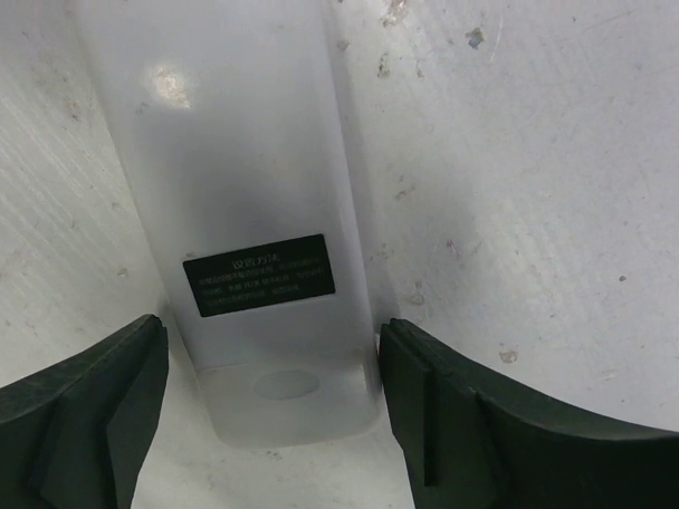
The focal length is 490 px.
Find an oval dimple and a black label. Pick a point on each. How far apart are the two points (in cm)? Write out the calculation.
Oval dimple: at (286, 385), depth ~ 13.9 cm
Black label: at (259, 274), depth ~ 12.4 cm
Gap in the image plane ~ 3.3 cm
Depth gap = 13.9 - 12.4 = 1.5 cm
Distance = sqrt(gap in the image plane**2 + depth gap**2) = sqrt(3.3**2 + 1.5**2) = 3.6 cm
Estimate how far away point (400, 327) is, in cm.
13.4
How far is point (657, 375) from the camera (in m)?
0.152
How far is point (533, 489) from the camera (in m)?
0.062
